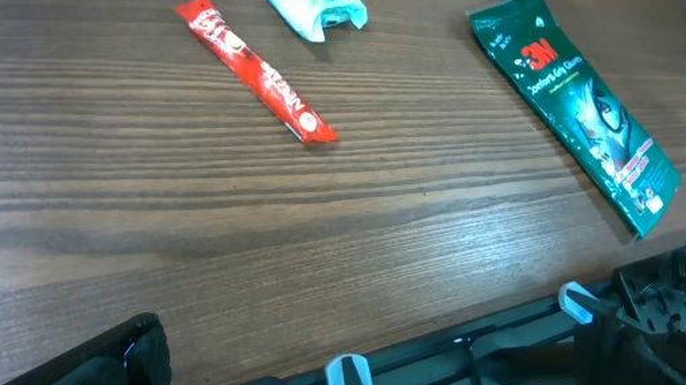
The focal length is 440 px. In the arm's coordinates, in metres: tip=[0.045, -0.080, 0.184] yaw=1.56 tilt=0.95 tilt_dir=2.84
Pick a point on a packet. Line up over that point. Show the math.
Packet: at (615, 151)
Where the gripper would land: (249, 365)
Offset right in the picture ≈ 0.346 m
Offset up in the picture ≈ 0.217 m
Picture right, in the arm's axes = (cos(yaw), sin(yaw)) = (cos(1.56), sin(1.56)) = (0.011, 1.000)
Picture up, in the arm's axes = (-sin(yaw), cos(yaw)) = (-1.000, 0.011)
Move = offset right × picture right + offset up × picture up = 0.346 × (0.011, 1.000) + 0.217 × (-1.000, 0.011) = (-0.213, 0.348) m
New position = tip + move = (0.045, -0.080) + (-0.213, 0.348) = (-0.168, 0.268) m
Length of the move = √((-0.213)² + 0.348²) = 0.408 m
Lined up before the move (within 0.02 m)? 0.408 ≥ 0.02, so no
